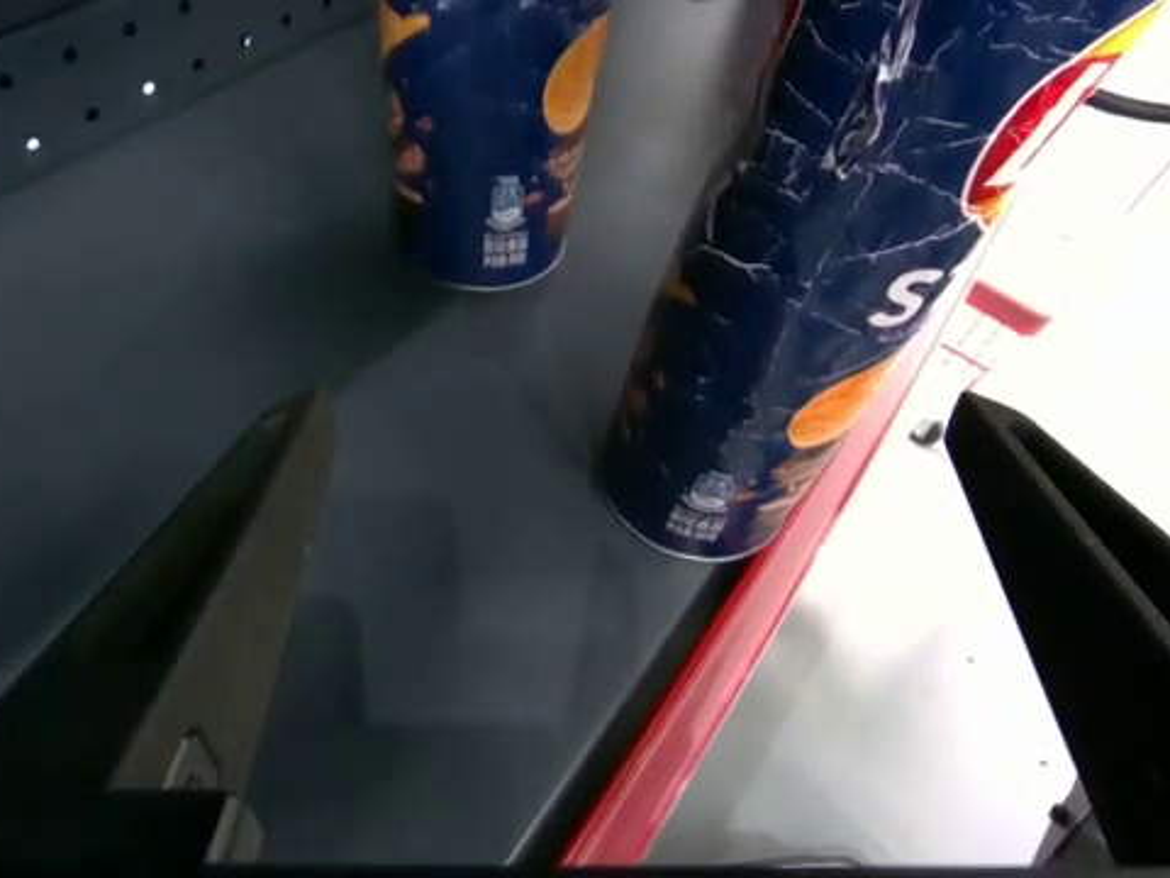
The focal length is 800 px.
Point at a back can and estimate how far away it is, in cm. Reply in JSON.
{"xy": [920, 89], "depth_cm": 13.7}
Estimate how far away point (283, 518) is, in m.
0.104
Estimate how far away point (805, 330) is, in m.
0.183
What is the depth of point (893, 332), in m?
0.178
